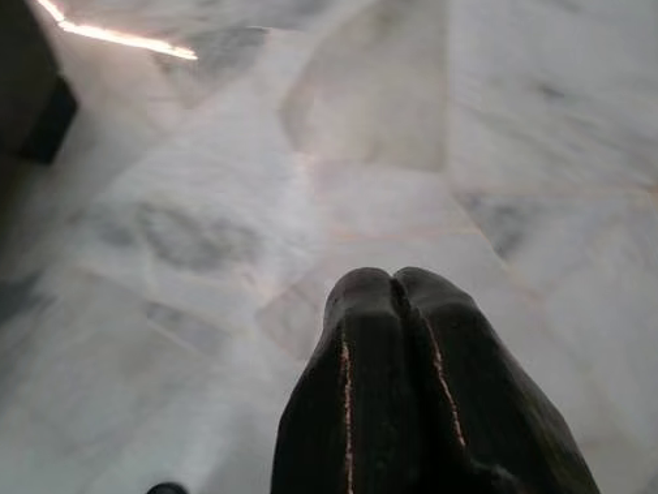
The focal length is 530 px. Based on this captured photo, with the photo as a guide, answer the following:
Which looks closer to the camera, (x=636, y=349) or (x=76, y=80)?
(x=636, y=349)

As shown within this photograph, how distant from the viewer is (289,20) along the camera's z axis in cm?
90.7

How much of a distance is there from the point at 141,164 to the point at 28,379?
1.247 ft

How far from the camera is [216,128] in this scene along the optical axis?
33.92 inches

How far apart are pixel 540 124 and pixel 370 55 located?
0.968 ft

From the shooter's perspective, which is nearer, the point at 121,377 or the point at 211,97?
the point at 121,377

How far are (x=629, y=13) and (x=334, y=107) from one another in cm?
51.1

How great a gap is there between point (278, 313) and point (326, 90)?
0.378 metres

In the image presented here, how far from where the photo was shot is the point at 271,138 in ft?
2.782

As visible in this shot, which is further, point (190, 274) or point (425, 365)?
point (190, 274)

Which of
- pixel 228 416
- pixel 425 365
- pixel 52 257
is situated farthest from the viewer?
pixel 52 257

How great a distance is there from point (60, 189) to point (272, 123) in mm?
373

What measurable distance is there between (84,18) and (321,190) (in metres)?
0.566

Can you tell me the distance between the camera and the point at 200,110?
2.867ft

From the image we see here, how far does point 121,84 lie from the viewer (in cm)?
90.3

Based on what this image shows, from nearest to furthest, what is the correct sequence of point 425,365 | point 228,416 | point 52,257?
point 425,365 → point 228,416 → point 52,257

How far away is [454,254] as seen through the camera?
0.773 metres

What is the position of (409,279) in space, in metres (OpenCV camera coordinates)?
(0.014, 0.006, 0.090)

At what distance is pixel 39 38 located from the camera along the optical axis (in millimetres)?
768

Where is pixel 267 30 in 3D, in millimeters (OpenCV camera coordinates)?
(-107, -375, 905)

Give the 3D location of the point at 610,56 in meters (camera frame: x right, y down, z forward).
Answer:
(0.454, -0.308, 0.857)

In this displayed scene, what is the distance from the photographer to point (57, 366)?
2.575 ft

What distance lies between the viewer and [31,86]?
2.556 ft
